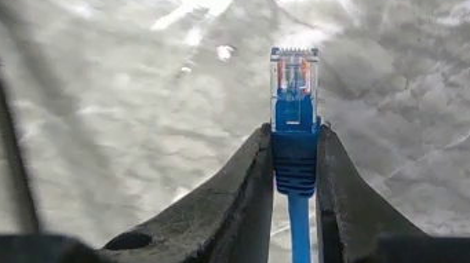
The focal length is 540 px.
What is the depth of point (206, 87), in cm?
17.6
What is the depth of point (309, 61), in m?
0.138
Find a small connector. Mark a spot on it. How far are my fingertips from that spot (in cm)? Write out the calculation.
Where the fingertips would meet: at (294, 143), depth ~ 14.9 cm
Small connector: at (295, 120), depth ~ 14.0 cm
Ahead = object depth - fingertip depth = 14.0 - 14.9 = -0.9 cm
Right of the fingertips ~ 0.1 cm
Down from the fingertips ~ -0.7 cm
Total distance = sqrt(ahead**2 + right**2 + down**2) = sqrt((-0.9)**2 + 0.1**2 + (-0.7)**2) = 1.1 cm
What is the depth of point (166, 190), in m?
0.191
